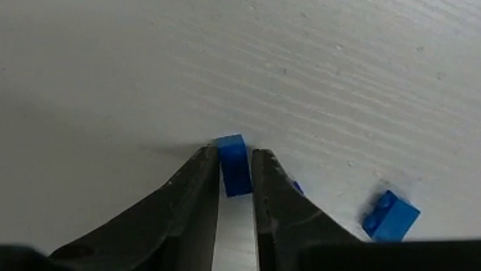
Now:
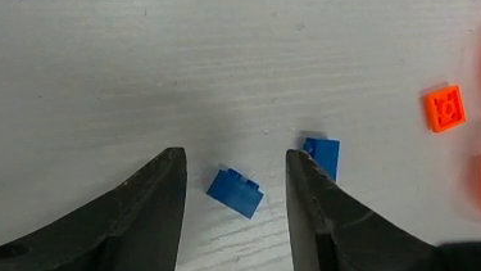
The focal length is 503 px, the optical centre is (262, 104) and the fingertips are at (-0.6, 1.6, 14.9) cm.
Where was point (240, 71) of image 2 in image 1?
[355, 91]
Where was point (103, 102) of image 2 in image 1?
[207, 56]
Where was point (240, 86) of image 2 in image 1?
[347, 106]
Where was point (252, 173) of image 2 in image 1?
[316, 197]
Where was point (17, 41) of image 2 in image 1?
out of view
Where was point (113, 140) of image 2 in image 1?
[200, 98]
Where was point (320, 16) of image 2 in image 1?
[467, 73]
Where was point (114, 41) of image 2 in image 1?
[246, 3]
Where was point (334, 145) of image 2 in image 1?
[412, 212]
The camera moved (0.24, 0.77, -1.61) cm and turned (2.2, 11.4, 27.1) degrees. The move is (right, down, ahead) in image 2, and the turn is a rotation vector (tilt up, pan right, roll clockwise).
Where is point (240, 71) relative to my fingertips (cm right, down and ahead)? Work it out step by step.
Match in image 1: (355, 91)
Lens distortion: small
Corrected for the turn = (355, 91) rotated by (-2.2, -11.4, -27.1) degrees = (246, 93)
Shift in y = 93 - 71 = 22 px
Pixels from centre = 93 - 104 = -11 px
Depth = (focal length × move down - pixels from centre × move ahead) / shift = (503 × 0.77 - (-11) × (-1.61)) / 22 = (387.31 - 17.71) / 22 = 369.6 / 22 = 16.8 cm
Right of the camera = (x - centre x) × depth / focal length = (240 - 262) × 16.8 / 503 = -0.7 cm
Down from the camera = (y - centre y) × depth / focal length = (71 - 104) × 16.8 / 503 = -1.1 cm
From the fingertips = (right, down, depth) - fingertips = (-0.7, -1.1, 16.8) - (-0.6, 1.6, 14.9) = (-0.1, -2.7, 1.9) cm
Between the fingers? no
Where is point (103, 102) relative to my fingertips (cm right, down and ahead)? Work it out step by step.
Match in image 1: (207, 56)
Lens distortion: small
Corrected for the turn = (207, 56) rotated by (-2.2, -11.4, -27.1) degrees = (94, 129)
Shift in y = 129 - 102 = 27 px
Pixels from centre = 129 - 104 = 25 px
Depth = (focal length × move down - pixels from centre × move ahead) / shift = (503 × 0.77 - 25 × (-1.61)) / 27 = (387.31 - (-40.25)) / 27 = 427.56 / 27 = 15.8 cm
Right of the camera = (x - centre x) × depth / focal length = (103 - 262) × 15.8 / 503 = -5.0 cm
Down from the camera = (y - centre y) × depth / focal length = (102 - 104) × 15.8 / 503 = -0.1 cm
From the fingertips = (right, down, depth) - fingertips = (-5.0, -0.1, 15.8) - (-0.6, 1.6, 14.9) = (-4.4, -1.7, 0.9) cm
Between the fingers? no
